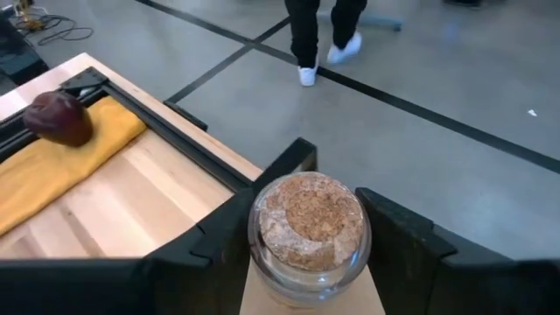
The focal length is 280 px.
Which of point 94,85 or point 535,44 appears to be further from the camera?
point 535,44

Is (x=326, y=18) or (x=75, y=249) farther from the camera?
(x=326, y=18)

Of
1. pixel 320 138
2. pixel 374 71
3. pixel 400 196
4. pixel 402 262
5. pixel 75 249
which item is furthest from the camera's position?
pixel 374 71

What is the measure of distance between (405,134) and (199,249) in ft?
4.684

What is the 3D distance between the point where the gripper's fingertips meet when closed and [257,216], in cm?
3.2

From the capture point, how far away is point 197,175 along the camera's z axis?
1.175ft

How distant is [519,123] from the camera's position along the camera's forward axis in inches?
51.96

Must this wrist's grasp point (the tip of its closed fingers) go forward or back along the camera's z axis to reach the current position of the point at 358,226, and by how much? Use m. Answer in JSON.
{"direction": "back", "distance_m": 0.030}

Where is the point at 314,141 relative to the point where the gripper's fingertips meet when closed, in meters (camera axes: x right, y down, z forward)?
(0.158, -0.092, 1.265)

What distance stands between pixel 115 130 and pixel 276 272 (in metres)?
0.406

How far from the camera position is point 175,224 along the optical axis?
32.0cm

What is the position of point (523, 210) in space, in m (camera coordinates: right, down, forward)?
(0.931, 0.206, 1.073)

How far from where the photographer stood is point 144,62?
6.359ft

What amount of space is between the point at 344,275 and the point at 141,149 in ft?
1.258

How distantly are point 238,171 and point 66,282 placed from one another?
30.5 centimetres

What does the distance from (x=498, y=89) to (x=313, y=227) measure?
1823 mm

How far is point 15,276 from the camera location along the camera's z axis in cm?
3.5

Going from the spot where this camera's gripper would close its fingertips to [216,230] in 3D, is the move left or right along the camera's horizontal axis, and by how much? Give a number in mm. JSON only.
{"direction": "left", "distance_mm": 26}

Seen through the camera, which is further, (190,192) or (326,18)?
(326,18)

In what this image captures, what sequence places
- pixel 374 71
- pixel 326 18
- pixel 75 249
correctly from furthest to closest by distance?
1. pixel 326 18
2. pixel 374 71
3. pixel 75 249

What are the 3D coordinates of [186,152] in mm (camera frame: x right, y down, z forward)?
(-121, -5, 370)

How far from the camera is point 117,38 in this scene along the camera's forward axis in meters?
2.188

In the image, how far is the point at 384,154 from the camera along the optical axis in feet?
4.236

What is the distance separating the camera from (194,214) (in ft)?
1.066

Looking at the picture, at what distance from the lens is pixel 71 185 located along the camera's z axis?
0.364 meters

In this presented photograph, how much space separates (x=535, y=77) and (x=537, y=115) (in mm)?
299

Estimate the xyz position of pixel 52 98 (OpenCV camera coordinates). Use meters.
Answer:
(-0.292, -0.075, 0.362)
